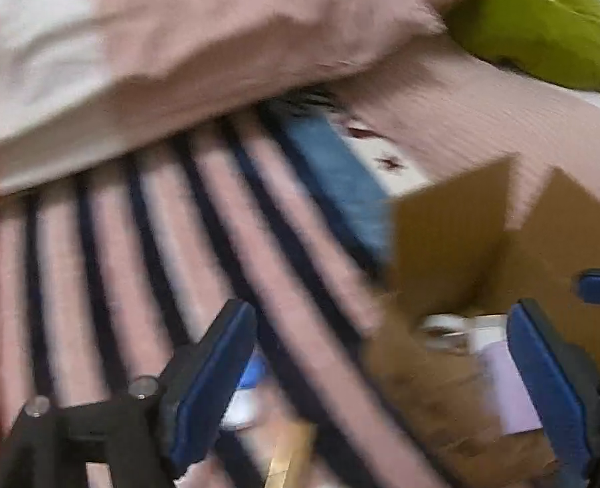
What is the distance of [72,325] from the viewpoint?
0.33 meters

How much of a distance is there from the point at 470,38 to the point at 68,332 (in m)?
0.71

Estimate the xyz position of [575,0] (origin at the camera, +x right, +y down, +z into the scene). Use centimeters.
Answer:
(43.2, -39.1, 46.0)

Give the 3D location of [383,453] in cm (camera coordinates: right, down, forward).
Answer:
(5.8, 16.9, 29.1)

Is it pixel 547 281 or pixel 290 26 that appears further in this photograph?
pixel 290 26

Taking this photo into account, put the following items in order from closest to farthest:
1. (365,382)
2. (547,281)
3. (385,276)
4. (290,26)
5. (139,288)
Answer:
(547,281) < (365,382) < (139,288) < (385,276) < (290,26)

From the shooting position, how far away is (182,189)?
0.46 m

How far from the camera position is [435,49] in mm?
598

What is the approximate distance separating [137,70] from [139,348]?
11.27 inches

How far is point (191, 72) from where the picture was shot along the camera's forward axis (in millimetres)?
431

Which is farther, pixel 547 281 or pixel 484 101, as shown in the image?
pixel 484 101

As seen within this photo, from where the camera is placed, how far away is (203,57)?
0.43 m

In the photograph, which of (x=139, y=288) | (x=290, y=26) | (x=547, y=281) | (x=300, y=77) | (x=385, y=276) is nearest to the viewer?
(x=547, y=281)

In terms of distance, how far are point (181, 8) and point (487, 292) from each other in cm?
46.2

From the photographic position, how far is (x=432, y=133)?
49.1 centimetres

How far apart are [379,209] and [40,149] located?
1.326 ft

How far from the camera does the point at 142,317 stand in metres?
0.35

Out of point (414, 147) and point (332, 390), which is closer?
point (332, 390)

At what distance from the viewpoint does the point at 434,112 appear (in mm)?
498

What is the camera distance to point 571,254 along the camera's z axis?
0.27 metres

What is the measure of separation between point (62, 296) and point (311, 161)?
338 millimetres

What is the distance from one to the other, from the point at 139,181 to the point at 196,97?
120 mm

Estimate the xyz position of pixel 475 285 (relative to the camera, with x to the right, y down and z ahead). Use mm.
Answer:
(161, 42, 354)
